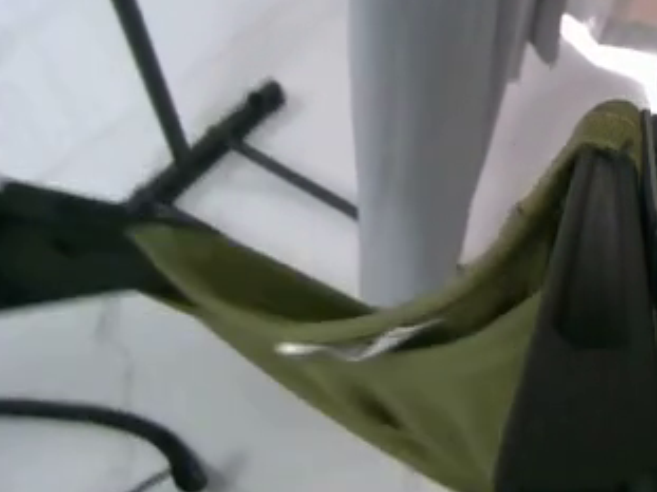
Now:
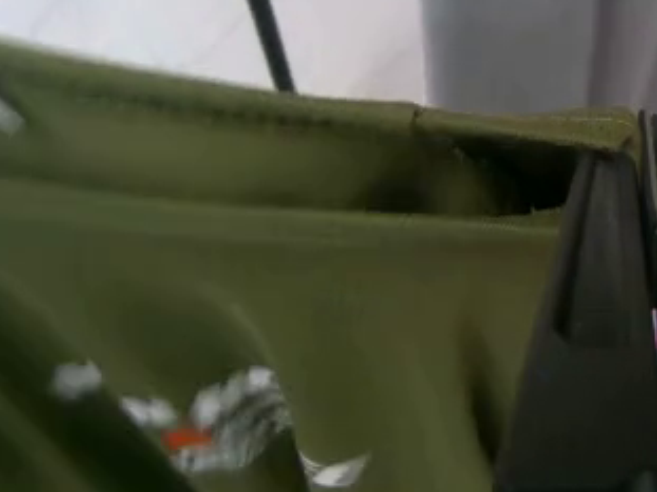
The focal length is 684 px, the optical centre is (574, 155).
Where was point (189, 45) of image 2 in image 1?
[20, 7]
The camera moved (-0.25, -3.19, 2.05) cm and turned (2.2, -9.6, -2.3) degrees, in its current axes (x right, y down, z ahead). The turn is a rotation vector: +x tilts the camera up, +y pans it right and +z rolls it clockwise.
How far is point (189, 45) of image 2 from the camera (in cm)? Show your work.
In image 1: (20, 7)
Lens distortion: too large to triangulate
Estimated depth: about 127.8 cm
